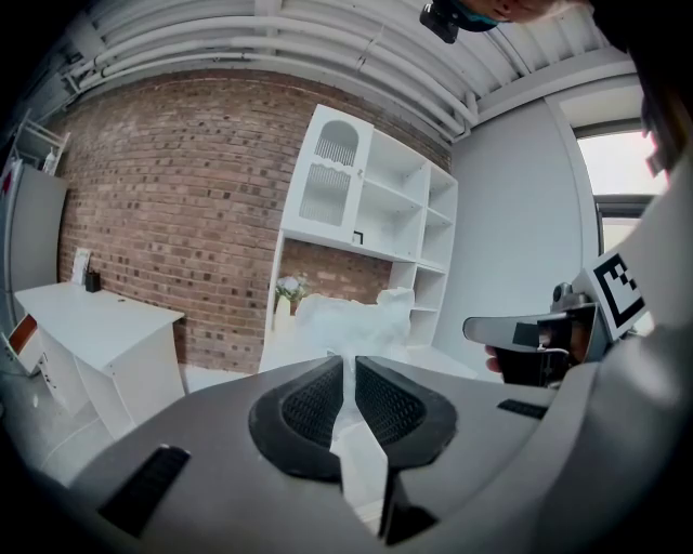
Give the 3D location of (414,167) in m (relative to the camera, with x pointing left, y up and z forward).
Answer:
(-0.416, 0.684, 0.886)

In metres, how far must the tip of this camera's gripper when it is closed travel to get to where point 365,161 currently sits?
0.799

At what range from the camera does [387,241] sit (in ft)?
3.377

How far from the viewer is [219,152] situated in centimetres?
66.7

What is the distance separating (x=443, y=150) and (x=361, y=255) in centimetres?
138.8

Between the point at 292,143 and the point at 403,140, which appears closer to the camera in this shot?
the point at 292,143

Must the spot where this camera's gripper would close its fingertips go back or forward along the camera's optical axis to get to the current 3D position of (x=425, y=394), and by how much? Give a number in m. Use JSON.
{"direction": "back", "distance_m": 0.053}

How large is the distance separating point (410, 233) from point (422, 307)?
0.442 m

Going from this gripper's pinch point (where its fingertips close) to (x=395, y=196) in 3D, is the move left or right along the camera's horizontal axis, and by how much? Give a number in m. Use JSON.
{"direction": "right", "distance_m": 0.238}

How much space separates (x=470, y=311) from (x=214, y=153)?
1977 millimetres

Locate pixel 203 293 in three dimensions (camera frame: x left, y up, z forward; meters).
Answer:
(0.817, -0.106, 0.741)

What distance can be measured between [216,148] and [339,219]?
897mm

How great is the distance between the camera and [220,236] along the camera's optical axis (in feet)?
2.458

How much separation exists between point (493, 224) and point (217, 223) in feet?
5.823

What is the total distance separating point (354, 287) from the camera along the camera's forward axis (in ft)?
3.468

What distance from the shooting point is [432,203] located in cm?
109.8

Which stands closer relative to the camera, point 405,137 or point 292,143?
point 292,143

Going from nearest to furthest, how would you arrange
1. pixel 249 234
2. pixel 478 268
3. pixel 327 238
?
pixel 327 238
pixel 249 234
pixel 478 268

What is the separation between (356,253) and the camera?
3.401 ft

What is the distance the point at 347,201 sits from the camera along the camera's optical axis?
65.6 cm

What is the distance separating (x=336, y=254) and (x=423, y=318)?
72.9 cm

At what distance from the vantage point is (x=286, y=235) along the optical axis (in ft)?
2.456

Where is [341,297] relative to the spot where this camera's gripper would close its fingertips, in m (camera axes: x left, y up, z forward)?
(0.051, -0.087, 0.921)

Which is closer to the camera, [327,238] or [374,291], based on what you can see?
[327,238]

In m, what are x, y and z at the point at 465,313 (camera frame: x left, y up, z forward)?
(-0.883, -0.291, 1.071)

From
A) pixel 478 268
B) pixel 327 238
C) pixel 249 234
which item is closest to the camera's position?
pixel 327 238

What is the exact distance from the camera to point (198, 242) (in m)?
0.707
